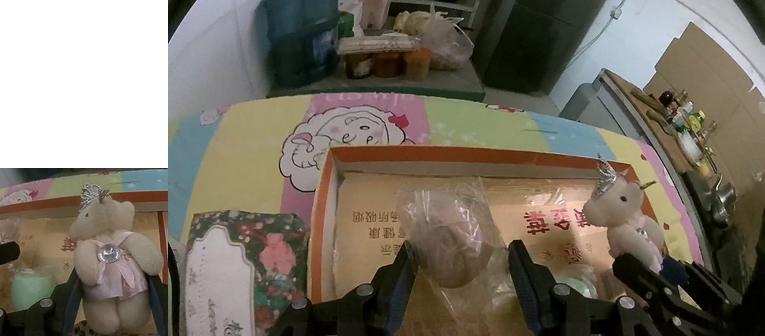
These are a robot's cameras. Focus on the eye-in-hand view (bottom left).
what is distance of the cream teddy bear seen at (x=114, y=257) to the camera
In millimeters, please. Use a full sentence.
In camera coordinates, the cream teddy bear seen at (x=114, y=257) has a depth of 106 mm.
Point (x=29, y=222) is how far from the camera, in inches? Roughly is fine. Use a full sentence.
The distance from the camera to point (x=29, y=222) is 10 in.
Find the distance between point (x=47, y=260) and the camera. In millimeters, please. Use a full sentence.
The z-distance from the camera to point (x=47, y=260) is 199 mm.
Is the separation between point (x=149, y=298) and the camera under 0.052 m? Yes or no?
No.
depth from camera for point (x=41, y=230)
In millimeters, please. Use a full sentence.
Relative to the camera, point (x=41, y=230) sits at a depth of 227 mm.
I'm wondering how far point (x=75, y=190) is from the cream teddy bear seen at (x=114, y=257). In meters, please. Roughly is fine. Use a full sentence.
As the crow flies, the cream teddy bear seen at (x=114, y=257) to point (x=75, y=190) is 0.19 m.
